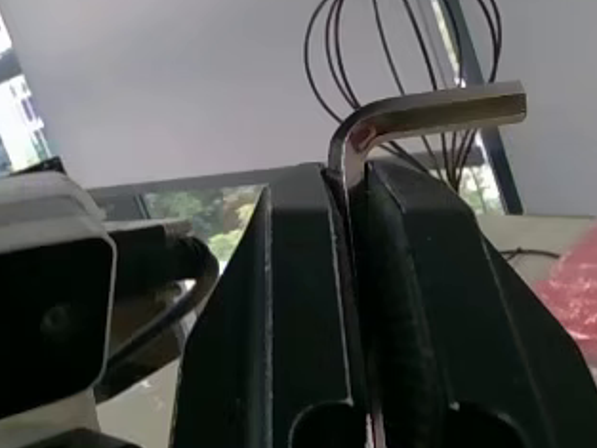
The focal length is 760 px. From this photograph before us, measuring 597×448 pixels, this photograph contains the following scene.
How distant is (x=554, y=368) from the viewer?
6.6 centimetres

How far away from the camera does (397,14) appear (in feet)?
3.10

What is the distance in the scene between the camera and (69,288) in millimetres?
155

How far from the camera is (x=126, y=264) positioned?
0.18 metres

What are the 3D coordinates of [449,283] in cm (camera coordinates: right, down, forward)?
(1.4, 0.5, 7.0)

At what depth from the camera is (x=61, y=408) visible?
0.17 m

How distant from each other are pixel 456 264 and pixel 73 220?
0.334 feet

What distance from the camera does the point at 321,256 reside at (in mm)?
73

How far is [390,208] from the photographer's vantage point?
8.0 centimetres

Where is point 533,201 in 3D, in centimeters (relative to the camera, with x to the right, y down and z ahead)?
(26.6, -2.8, 88.1)

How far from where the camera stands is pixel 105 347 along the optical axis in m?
0.17

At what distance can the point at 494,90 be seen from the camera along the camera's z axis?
4.09 inches

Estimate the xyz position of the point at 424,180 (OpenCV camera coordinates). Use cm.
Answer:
(1.4, -0.5, 8.6)
